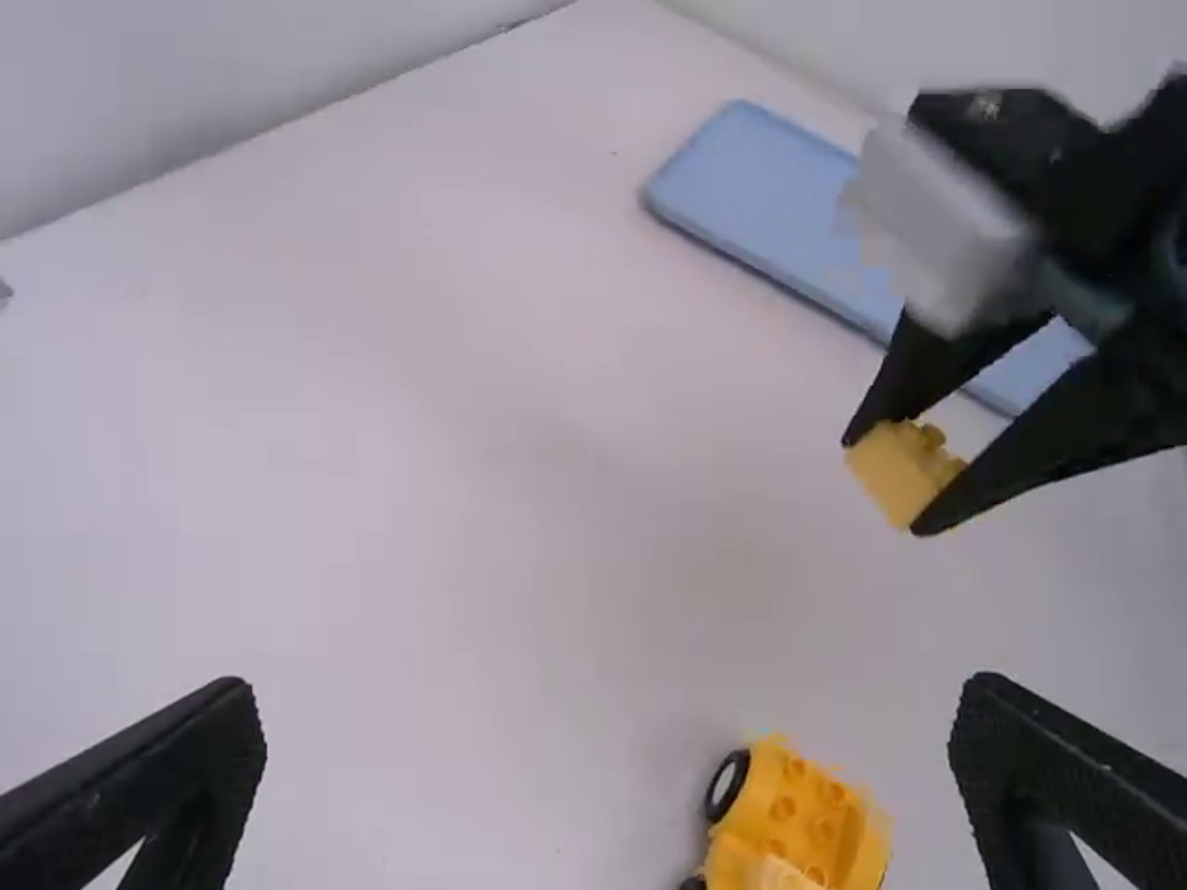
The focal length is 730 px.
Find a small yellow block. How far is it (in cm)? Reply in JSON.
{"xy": [898, 471], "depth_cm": 23.3}
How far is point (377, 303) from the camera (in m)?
0.385
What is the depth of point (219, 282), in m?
0.360
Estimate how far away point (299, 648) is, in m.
0.262
